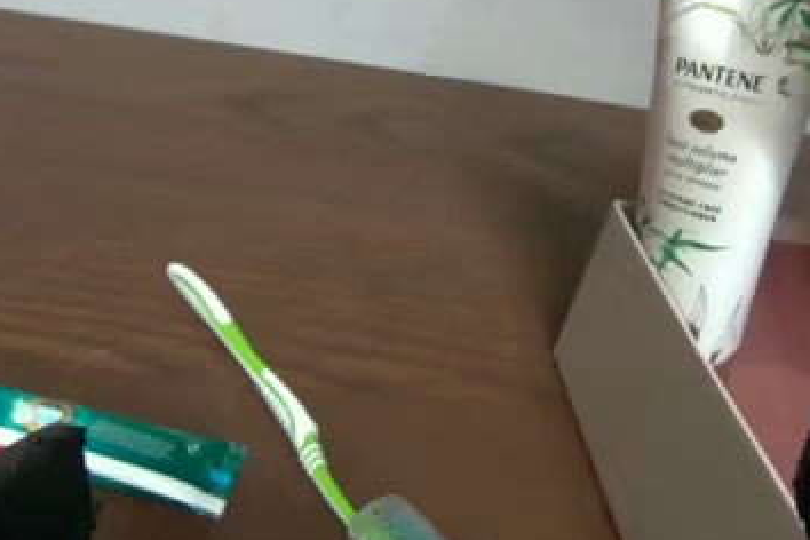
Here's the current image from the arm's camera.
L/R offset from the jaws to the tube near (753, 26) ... 11.0 centimeters right
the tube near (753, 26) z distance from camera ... 25.2 centimeters
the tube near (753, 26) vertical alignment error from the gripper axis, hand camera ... 1.3 centimeters up
